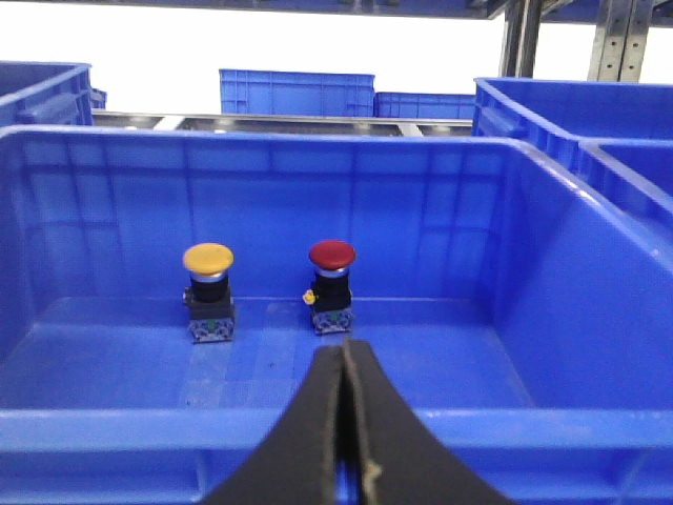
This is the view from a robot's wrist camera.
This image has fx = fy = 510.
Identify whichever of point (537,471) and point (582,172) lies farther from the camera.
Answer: point (582,172)
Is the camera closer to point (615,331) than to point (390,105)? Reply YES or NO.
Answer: YES
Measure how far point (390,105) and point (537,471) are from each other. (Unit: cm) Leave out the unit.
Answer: 124.8
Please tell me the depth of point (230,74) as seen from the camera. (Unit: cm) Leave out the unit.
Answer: 113.7
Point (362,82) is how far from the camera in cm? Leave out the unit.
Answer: 114.7
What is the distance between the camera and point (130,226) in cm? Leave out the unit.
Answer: 43.3
